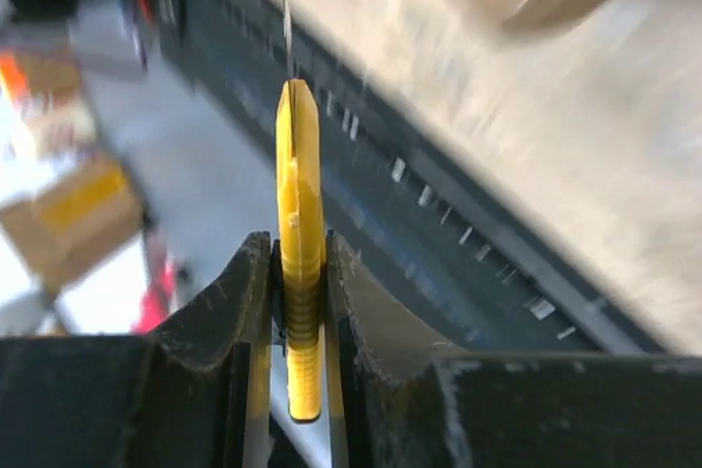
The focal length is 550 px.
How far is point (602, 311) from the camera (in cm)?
27.2
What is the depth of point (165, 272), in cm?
92.8
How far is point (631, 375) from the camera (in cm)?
3.3
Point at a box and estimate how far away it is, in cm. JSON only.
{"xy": [66, 230], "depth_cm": 80.6}
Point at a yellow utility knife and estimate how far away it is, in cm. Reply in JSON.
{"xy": [298, 162], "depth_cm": 10.1}
